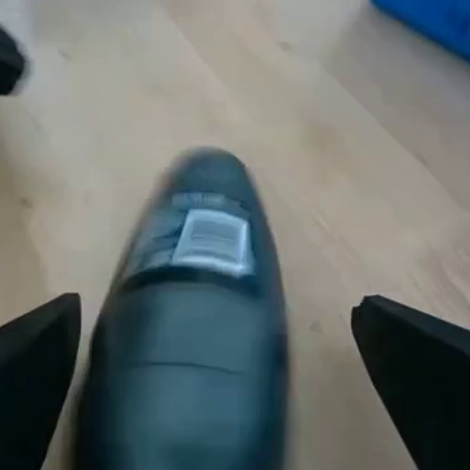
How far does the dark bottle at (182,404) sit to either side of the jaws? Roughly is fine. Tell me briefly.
Approximately 1 centimetre to the left.
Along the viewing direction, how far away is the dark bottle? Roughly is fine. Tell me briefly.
It's about 8 centimetres away.
